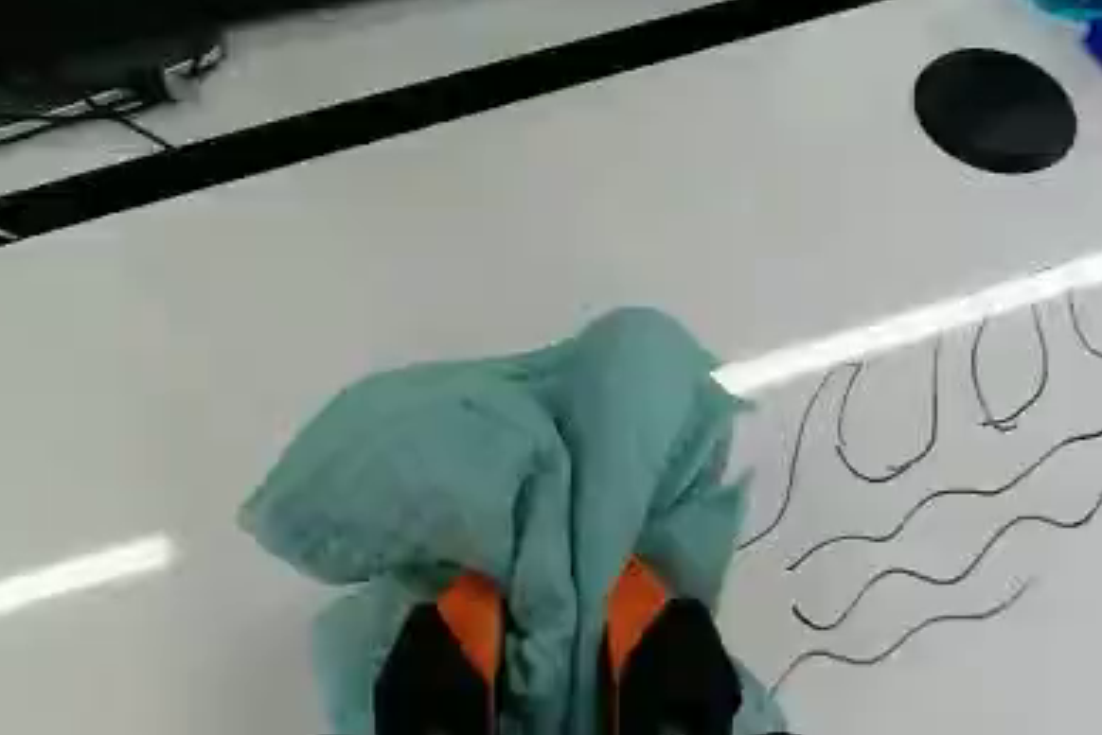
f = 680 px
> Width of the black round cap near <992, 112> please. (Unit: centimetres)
I'd put it at 9 cm.
